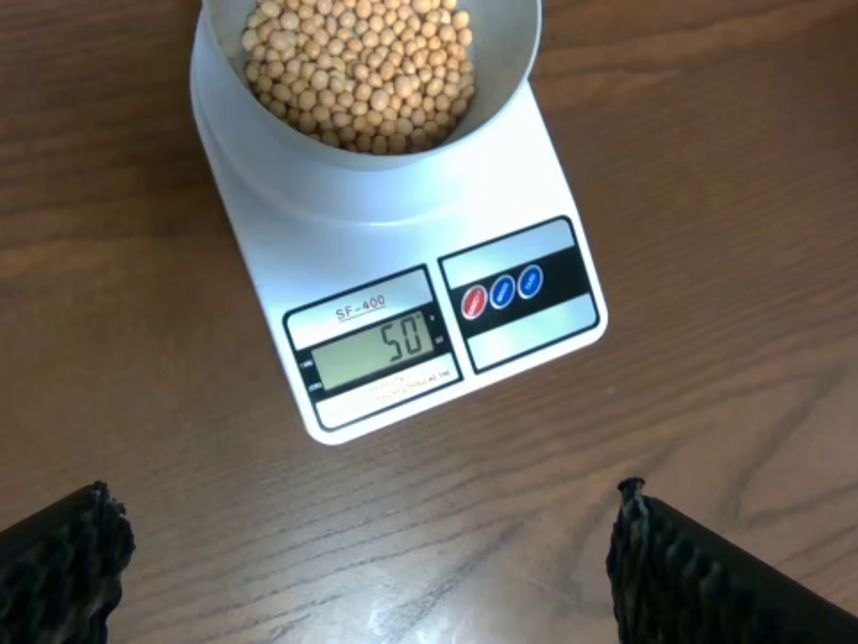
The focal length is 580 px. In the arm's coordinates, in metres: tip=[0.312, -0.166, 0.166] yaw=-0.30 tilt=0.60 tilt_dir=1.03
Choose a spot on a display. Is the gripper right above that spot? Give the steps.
Display: pixel (392, 342)
Where the gripper would land: (309, 443)
Error right in the picture: about 0.034 m
Error up in the picture: about 0.045 m
Picture right, in the arm's axes = (cos(yaw), sin(yaw)) = (cos(-0.30), sin(-0.30)) = (0.955, -0.296)
Picture up, in the arm's axes = (-sin(yaw), cos(yaw)) = (0.296, 0.955)
Move = error right * picture right + error up * picture up = 0.034 * (0.955, -0.296) + 0.045 * (0.296, 0.955) = (0.046, 0.033) m
New position = tip + move = (0.312, -0.166) + (0.046, 0.033) = (0.358, -0.133) m
Distance to move = sqrt(0.046^2 + 0.033^2) = 0.057 m
Lined up (within 0.02 m)? 0.057 >= 0.02, so no
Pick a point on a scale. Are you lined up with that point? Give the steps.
Scale: pixel (419, 262)
Where the gripper would land: (309, 443)
Error right in the picture: about 0.045 m
Error up in the picture: about 0.081 m
Picture right, in the arm's axes = (cos(yaw), sin(yaw)) = (cos(-0.30), sin(-0.30)) = (0.955, -0.296)
Picture up, in the arm's axes = (-sin(yaw), cos(yaw)) = (0.296, 0.955)
Move = error right * picture right + error up * picture up = 0.045 * (0.955, -0.296) + 0.081 * (0.296, 0.955) = (0.067, 0.064) m
New position = tip + move = (0.312, -0.166) + (0.067, 0.064) = (0.379, -0.102) m
Distance to move = sqrt(0.067^2 + 0.064^2) = 0.093 m
Lined up (within 0.02 m)? 0.093 >= 0.02, so no
